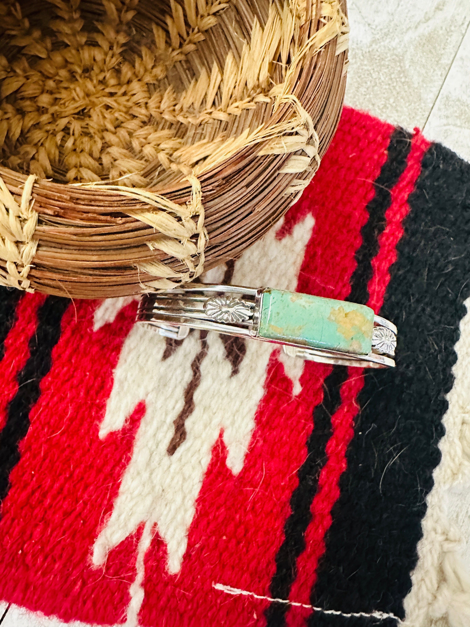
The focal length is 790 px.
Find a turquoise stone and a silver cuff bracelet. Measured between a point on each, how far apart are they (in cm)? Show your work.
Turquoise stone: at (316, 321), depth ≈ 18.8 cm
Silver cuff bracelet: at (276, 321), depth ≈ 18.6 cm
Difference across the image ≈ 1.0 cm
Depth difference = 18.8 − 18.6 = 0.2 cm
Straight-line distance = √(difference across the image² + depth difference²) = √(1.0² + 0.2²) = 1.0 cm
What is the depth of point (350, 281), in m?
0.23
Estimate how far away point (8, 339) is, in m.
0.21
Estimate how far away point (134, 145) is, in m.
0.22
